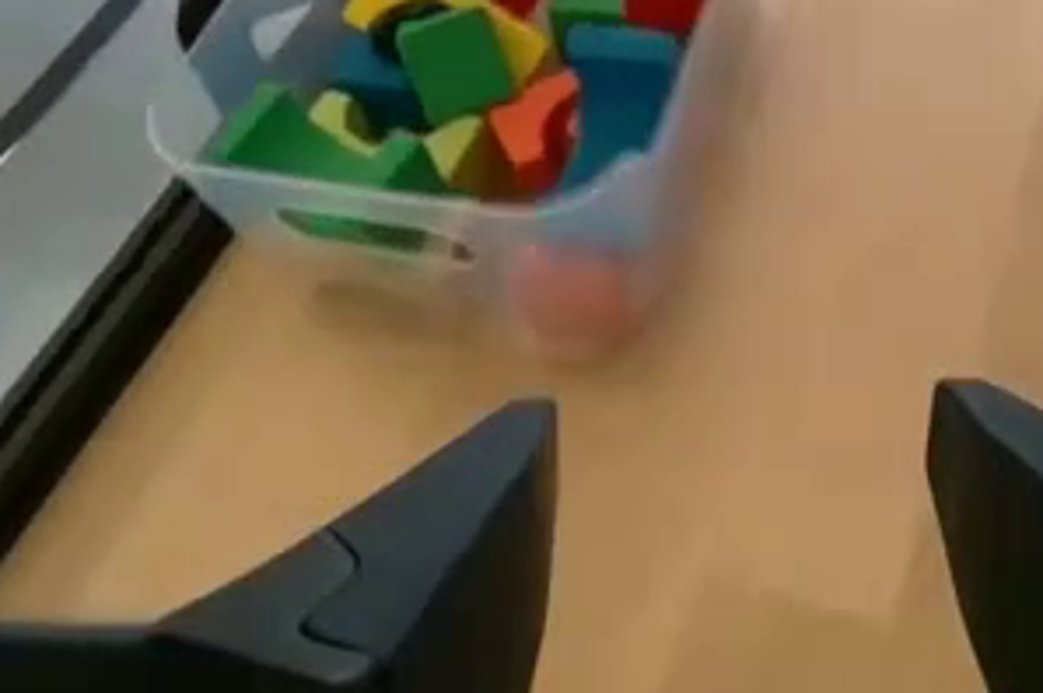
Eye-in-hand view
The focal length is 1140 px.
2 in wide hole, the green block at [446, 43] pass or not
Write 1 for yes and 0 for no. 1
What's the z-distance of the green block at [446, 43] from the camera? approx. 13.5 in
